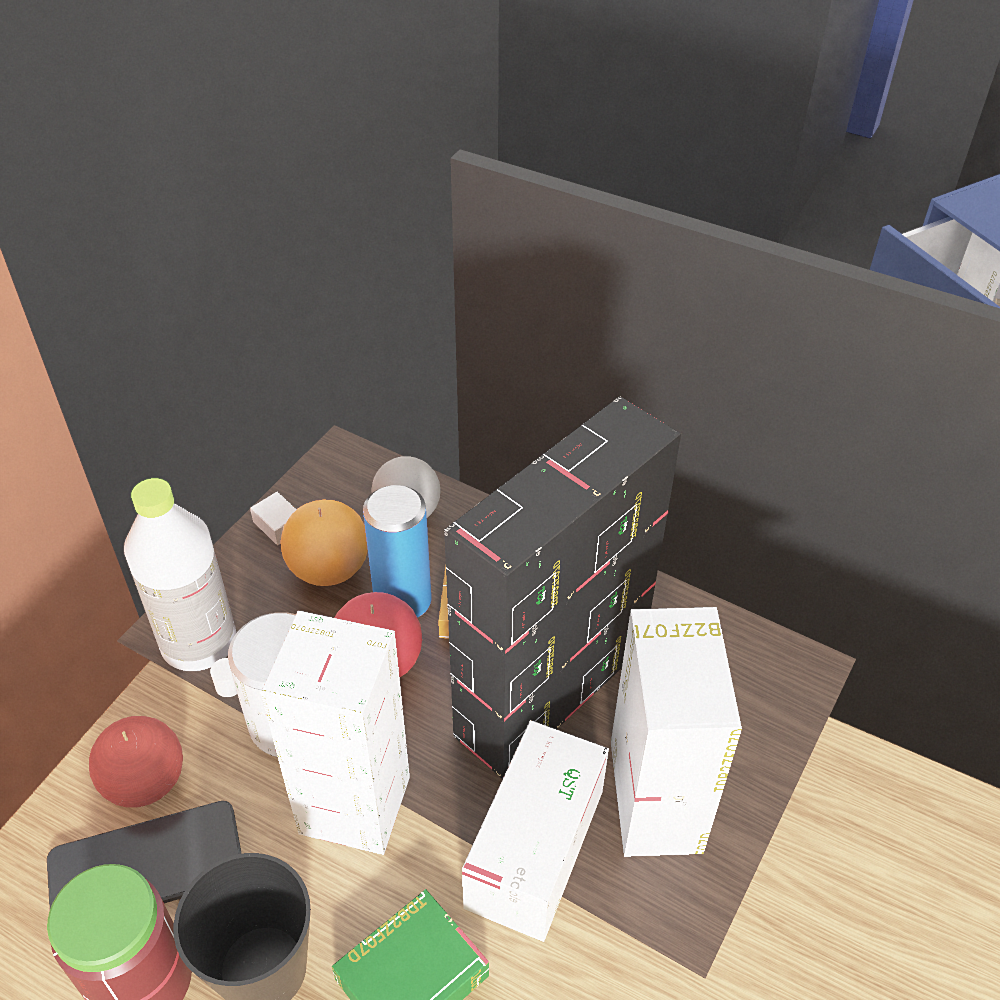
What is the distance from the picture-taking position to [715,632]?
818mm

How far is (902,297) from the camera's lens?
3.525ft

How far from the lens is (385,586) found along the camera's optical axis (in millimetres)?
1014

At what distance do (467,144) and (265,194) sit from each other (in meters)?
0.549

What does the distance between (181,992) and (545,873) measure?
10.67 inches

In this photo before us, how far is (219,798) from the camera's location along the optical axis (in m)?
0.935

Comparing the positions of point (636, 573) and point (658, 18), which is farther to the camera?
point (658, 18)

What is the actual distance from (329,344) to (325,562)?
1.500m

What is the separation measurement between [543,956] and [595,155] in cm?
225.0

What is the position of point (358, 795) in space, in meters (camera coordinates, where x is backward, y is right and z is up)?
(-0.837, -0.103, -0.215)

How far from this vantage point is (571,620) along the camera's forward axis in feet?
2.862

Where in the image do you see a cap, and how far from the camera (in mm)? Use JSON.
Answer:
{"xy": [223, 678], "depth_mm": 981}

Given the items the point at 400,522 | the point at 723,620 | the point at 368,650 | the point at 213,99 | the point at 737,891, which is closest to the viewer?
the point at 368,650

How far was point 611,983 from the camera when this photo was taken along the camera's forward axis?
83.8cm

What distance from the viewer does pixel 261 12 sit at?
3513mm

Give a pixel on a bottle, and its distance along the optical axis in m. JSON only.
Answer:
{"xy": [178, 579], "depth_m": 0.925}

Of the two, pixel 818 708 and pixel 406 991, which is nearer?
pixel 406 991

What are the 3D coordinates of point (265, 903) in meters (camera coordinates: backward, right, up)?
(-0.839, -0.171, -0.294)

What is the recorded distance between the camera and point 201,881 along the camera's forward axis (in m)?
0.794
